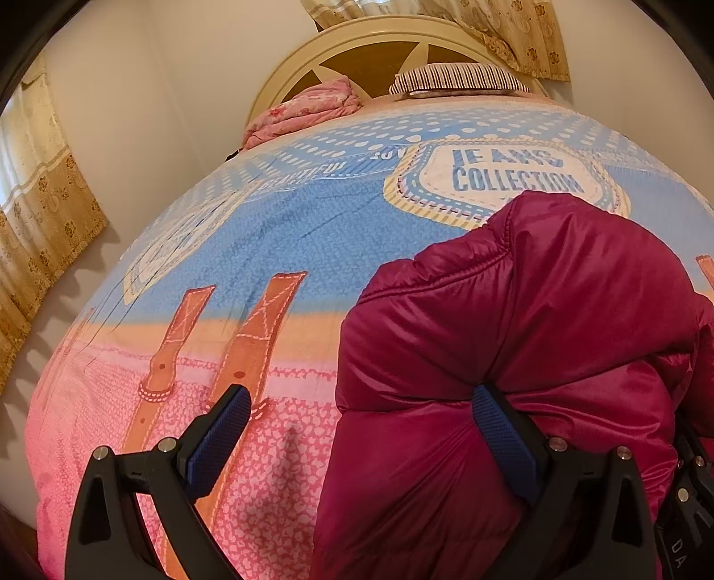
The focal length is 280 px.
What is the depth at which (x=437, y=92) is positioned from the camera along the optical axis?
0.888 metres

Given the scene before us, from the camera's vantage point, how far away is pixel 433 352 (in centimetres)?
9.6

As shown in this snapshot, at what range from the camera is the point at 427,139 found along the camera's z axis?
415 mm

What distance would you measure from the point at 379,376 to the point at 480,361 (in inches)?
1.54

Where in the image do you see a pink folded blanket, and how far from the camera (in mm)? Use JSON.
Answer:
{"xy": [304, 112], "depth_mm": 965}

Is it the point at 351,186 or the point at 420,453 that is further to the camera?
the point at 351,186

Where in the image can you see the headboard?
(371, 49)

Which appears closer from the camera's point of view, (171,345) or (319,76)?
(171,345)

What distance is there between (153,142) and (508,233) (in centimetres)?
216.7

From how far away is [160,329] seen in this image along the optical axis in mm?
244

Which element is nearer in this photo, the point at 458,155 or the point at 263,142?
the point at 458,155

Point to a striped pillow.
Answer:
(455, 78)

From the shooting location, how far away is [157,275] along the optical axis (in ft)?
1.163

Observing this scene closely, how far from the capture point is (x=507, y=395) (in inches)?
3.52

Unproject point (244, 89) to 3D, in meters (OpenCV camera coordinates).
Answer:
(-0.744, -1.406, 1.234)

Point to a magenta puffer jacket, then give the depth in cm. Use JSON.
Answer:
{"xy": [527, 312], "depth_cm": 8.0}

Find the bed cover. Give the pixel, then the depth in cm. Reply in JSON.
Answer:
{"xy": [277, 232], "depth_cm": 29.6}

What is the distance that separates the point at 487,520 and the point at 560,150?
0.499 metres

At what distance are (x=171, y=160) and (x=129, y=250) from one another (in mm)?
1390

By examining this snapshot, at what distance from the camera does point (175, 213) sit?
64.7 cm

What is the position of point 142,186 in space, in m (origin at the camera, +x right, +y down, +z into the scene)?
(-1.412, -0.789, 1.233)

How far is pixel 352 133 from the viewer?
1.996ft
